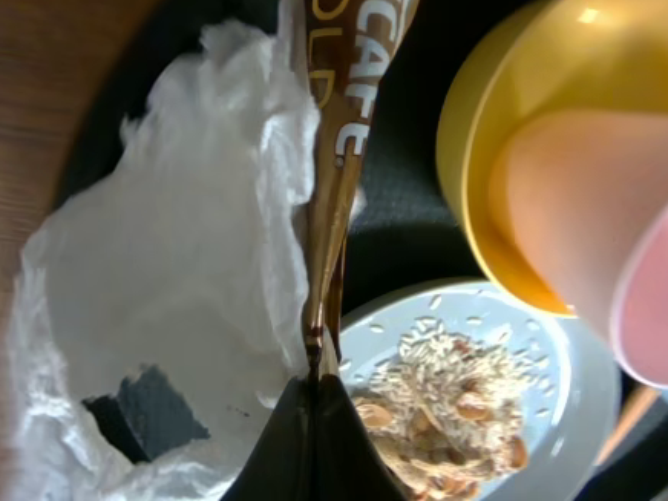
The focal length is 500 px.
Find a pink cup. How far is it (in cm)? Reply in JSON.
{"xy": [650, 203], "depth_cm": 11.8}
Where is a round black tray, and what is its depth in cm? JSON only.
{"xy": [408, 247], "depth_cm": 21.1}
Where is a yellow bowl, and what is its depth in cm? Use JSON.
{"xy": [667, 36], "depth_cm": 17.9}
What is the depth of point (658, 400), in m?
0.285
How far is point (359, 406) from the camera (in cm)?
22.3
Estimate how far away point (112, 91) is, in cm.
16.7
